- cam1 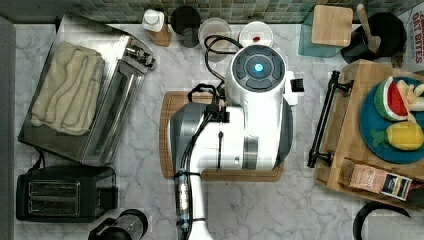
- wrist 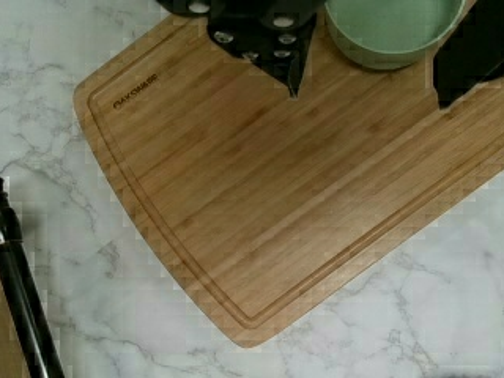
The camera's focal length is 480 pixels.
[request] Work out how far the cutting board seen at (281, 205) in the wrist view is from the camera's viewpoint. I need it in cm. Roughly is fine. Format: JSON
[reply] {"estimate_cm": 43}
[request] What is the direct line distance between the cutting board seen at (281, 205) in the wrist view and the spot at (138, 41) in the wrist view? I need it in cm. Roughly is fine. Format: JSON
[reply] {"estimate_cm": 21}
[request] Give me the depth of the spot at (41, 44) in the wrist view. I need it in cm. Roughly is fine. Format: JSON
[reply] {"estimate_cm": 49}
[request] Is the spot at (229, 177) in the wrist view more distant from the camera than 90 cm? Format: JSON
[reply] {"estimate": false}
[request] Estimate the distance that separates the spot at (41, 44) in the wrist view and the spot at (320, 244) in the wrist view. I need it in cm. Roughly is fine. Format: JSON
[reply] {"estimate_cm": 34}
